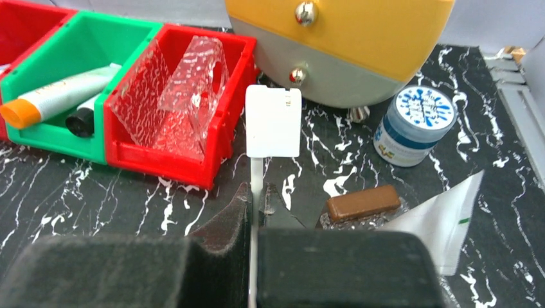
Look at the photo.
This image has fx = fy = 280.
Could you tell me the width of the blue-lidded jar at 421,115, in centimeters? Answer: 6.1
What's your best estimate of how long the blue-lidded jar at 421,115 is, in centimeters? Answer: 9.2
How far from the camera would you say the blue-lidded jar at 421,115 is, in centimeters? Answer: 28.0
